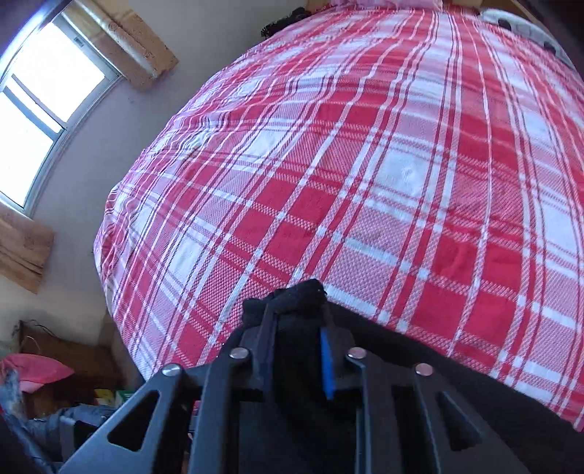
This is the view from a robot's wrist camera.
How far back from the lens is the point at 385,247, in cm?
14.8 cm
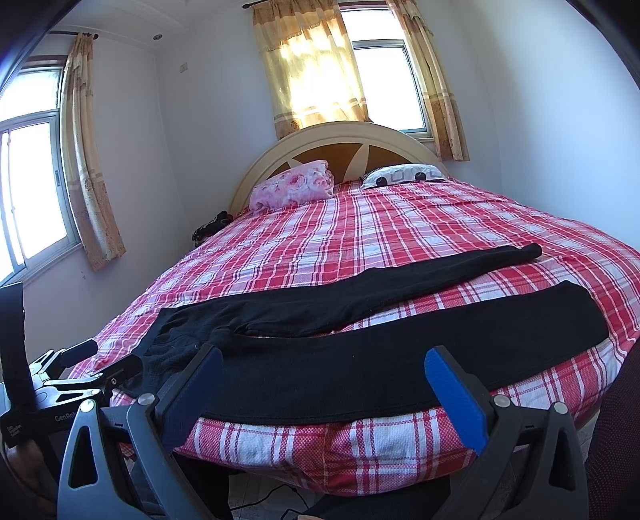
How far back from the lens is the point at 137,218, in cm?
140.6 cm
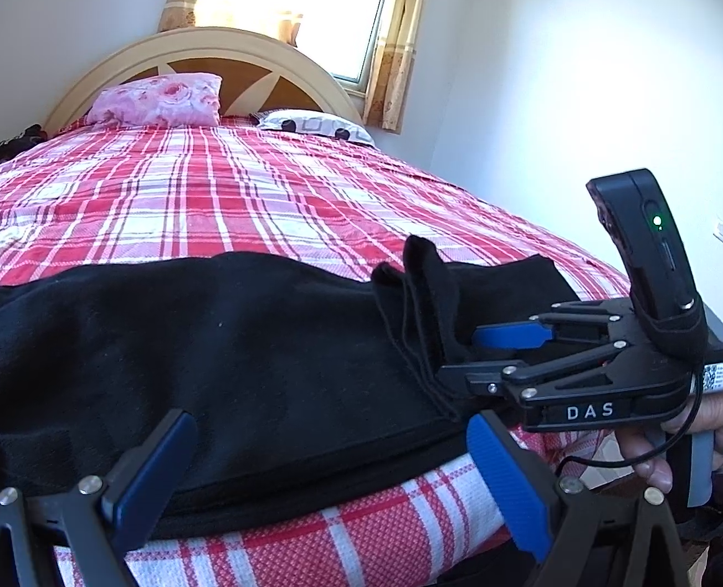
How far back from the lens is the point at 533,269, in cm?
31.6 cm
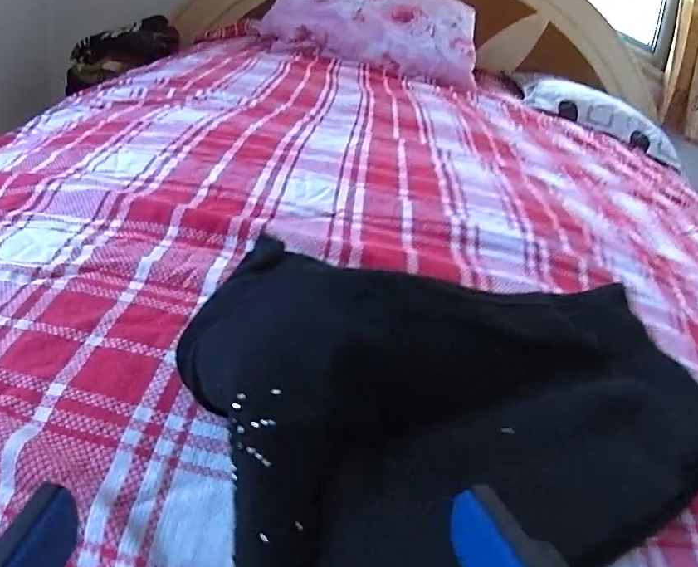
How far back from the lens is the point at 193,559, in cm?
14.3 cm
